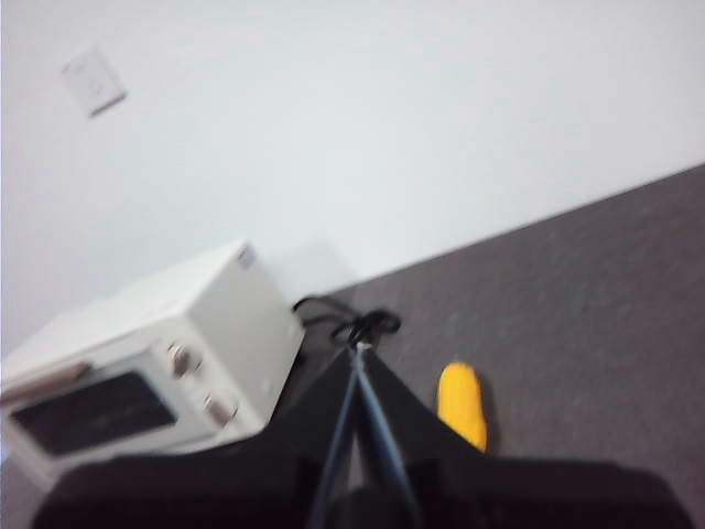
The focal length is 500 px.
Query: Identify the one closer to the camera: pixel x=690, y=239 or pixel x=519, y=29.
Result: pixel x=690, y=239
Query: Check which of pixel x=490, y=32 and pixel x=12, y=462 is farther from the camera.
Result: pixel x=12, y=462
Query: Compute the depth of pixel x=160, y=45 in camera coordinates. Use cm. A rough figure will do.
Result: 77cm
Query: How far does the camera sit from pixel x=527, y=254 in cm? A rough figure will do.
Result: 72cm
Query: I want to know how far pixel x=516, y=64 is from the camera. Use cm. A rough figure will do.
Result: 71cm
